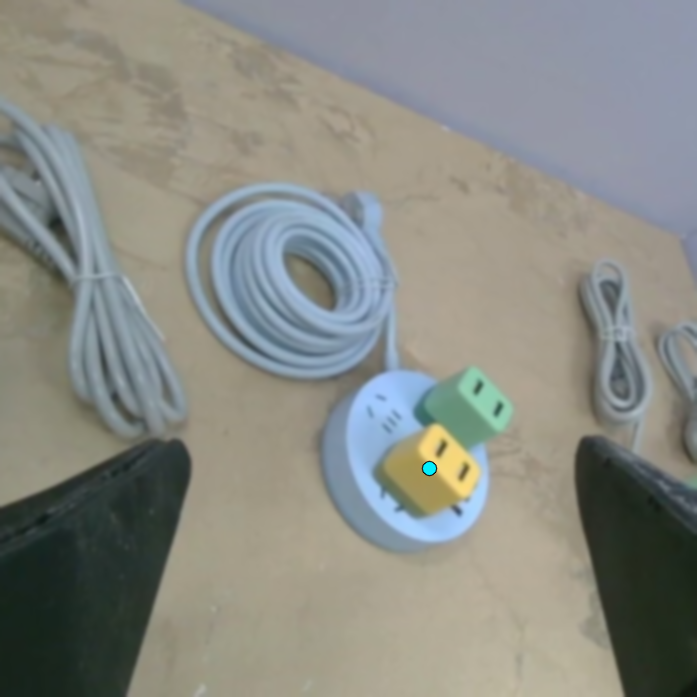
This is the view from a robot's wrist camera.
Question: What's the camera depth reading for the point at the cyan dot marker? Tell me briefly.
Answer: 340 mm.

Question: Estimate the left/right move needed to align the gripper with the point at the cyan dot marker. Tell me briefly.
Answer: Roughly 17 mm right.

